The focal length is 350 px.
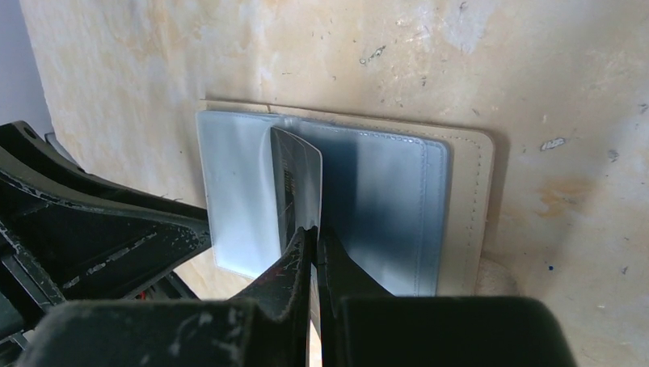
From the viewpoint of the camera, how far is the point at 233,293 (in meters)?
0.252

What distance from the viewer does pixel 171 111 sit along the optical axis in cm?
23.4

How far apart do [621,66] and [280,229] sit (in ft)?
0.478

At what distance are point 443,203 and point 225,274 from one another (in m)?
0.184

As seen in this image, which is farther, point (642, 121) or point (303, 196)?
point (303, 196)

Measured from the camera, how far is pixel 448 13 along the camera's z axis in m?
0.100

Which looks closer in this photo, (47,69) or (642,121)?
(642,121)

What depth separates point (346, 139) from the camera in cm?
13.3

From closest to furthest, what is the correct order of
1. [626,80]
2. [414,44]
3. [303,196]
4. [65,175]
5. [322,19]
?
[626,80] → [414,44] → [322,19] → [303,196] → [65,175]

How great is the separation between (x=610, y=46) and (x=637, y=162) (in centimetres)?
2.8

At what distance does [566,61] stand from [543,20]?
12 millimetres

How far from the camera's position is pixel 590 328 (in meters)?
0.098

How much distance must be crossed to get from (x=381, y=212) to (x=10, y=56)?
22.81 inches

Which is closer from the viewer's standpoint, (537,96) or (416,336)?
(416,336)

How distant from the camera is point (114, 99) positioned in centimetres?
30.2

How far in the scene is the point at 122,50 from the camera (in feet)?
0.857

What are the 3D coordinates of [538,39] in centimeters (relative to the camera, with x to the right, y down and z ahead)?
(5.4, -3.6, 8.7)

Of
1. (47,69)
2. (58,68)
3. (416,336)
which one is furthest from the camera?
(47,69)

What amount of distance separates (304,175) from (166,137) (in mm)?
149

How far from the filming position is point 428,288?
0.128 meters

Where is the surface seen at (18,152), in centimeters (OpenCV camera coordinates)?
(-15.9, -1.6, 18.1)

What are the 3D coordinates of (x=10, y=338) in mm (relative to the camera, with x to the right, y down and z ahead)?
(-144, 71, 161)

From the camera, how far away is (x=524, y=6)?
0.285ft
